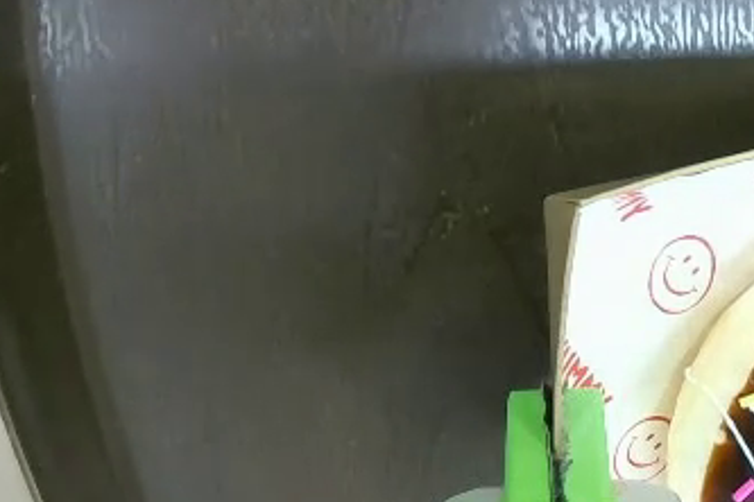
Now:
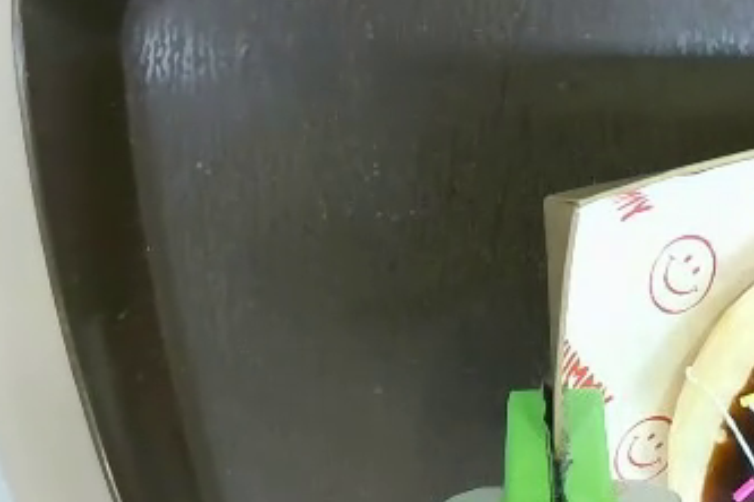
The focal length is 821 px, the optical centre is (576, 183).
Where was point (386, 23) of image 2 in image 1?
out of view
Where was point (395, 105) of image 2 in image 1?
out of view
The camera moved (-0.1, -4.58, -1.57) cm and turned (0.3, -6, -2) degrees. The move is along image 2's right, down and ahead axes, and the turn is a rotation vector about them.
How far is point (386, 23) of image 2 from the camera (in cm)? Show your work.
Same point in image 1: out of view, so can't triangulate
Estimated depth ≈ 19.9 cm
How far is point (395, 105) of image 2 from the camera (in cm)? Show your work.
Same point in image 1: out of view, so can't triangulate
Estimated depth ≈ 20.5 cm
